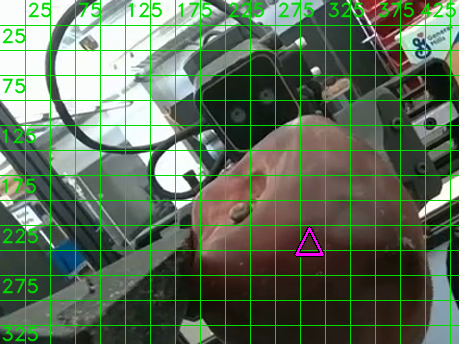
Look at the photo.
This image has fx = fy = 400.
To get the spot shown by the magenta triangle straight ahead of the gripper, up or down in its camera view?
up
